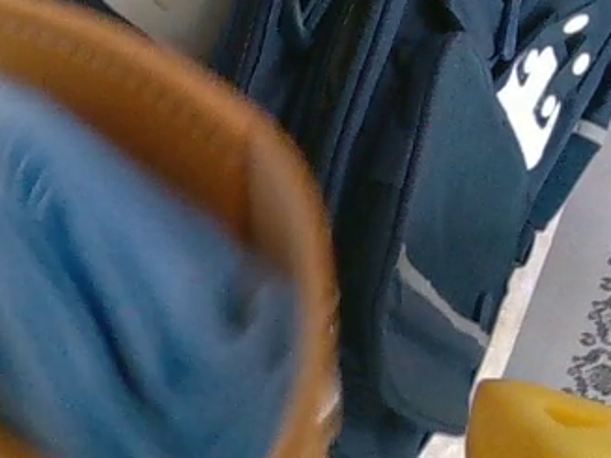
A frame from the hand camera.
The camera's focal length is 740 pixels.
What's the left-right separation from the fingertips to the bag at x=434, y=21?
Right: 3.4 inches.
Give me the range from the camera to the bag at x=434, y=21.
12.1 inches.
